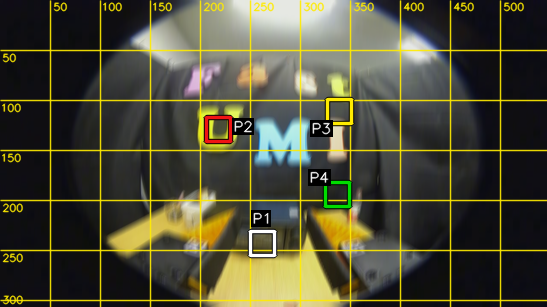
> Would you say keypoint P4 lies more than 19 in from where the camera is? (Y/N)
Y.
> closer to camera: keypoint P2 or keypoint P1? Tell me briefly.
It's keypoint P1.
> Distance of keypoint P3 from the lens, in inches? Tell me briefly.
Its depth is about 37 in.
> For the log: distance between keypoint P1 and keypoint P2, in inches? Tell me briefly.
approx 32 in
